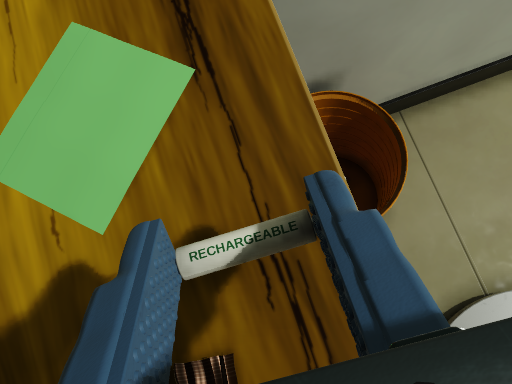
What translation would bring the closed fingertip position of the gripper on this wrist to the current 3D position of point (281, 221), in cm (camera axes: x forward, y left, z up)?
(-0.3, -1.2, 0.1)

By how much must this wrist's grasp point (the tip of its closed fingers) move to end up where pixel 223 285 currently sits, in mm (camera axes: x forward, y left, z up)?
(44, 8, -27)

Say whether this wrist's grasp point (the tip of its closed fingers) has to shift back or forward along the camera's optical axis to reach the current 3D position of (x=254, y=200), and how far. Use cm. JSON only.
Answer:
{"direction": "forward", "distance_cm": 5.2}

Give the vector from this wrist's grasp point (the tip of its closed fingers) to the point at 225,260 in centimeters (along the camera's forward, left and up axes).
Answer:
(-0.3, 0.4, -1.1)

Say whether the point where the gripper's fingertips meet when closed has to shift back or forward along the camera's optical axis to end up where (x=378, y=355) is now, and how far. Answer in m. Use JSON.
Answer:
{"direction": "back", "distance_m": 0.089}

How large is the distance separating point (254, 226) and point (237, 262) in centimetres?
1.2

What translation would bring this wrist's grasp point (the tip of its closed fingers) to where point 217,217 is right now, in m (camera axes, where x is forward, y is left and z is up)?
(0.052, 0.011, -0.001)

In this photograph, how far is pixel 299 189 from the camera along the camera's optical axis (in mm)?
202

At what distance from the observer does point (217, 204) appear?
0.206 m

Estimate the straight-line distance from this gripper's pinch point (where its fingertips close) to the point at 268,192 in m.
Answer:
0.053

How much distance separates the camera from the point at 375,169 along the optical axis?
0.918 m

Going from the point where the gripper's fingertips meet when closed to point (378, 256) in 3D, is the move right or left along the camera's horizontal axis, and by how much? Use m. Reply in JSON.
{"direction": "right", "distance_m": 0.030}

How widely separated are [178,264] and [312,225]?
4.2 centimetres

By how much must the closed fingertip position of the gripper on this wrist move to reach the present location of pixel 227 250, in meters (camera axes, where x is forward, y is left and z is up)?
(-0.004, 0.004, -0.008)

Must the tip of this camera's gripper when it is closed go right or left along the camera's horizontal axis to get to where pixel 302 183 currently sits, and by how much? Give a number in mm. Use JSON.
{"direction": "right", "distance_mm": 24}

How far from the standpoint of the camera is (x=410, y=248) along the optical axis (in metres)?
0.927

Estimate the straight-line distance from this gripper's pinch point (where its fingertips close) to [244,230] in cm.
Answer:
0.3

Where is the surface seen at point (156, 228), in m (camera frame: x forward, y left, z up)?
(0.143, 0.029, -0.011)

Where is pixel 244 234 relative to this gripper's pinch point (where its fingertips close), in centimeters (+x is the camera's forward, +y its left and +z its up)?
(-0.3, -0.1, -0.3)
